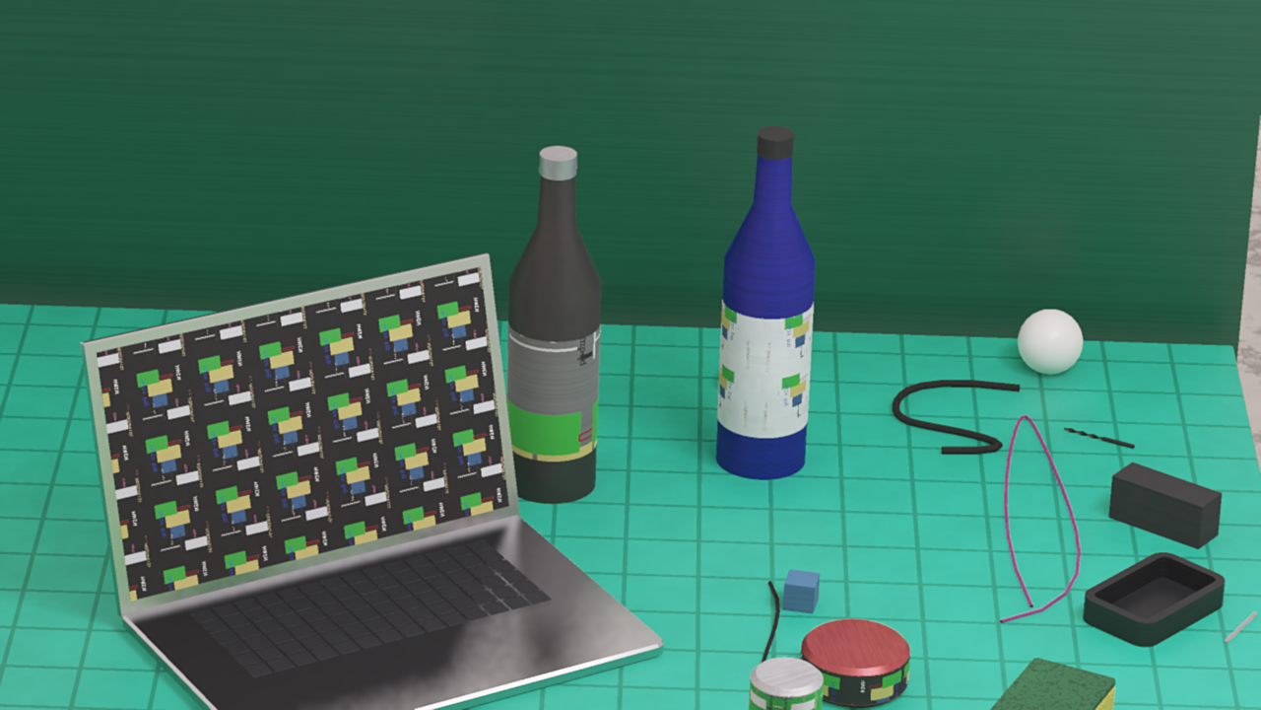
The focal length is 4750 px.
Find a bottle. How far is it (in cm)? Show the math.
Position in the image: (554, 346)
Edges: (549, 503), (558, 146)
Apparent span = sqrt((558 - 549)^2 + (503 - 146)^2) = 357 px
True span ≈ 30.7 cm
Distance from the camera = focal length * true span / apparent span = 4750 * 30.7 / 357 = 408.5 cm
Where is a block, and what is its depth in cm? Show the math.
Position in the image: (1164, 505)
Edges: (1111, 487), (1218, 524)
Apparent span = sqrt((1218 - 1111)^2 + (524 - 487)^2) = 113 px
True span ≈ 9.4 cm
Distance from the camera = focal length * true span / apparent span = 4750 * 9.4 / 113 = 395.1 cm
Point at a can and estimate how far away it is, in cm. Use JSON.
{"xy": [858, 662], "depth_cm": 365.4}
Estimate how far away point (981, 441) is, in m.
4.07
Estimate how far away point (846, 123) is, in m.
4.20
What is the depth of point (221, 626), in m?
3.72
